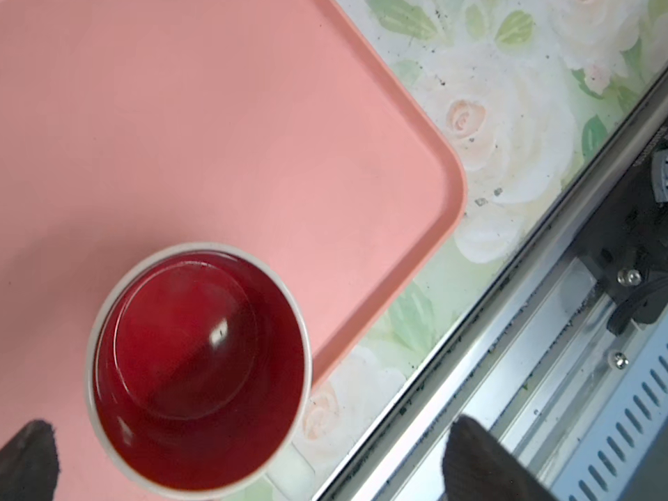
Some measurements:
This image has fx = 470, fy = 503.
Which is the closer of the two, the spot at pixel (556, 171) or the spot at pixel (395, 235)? The spot at pixel (395, 235)
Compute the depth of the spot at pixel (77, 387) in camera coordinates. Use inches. Roughly 9.0 inches
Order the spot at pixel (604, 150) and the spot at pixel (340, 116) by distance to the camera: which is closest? The spot at pixel (340, 116)
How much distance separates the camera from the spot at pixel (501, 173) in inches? Roughly 13.2 inches
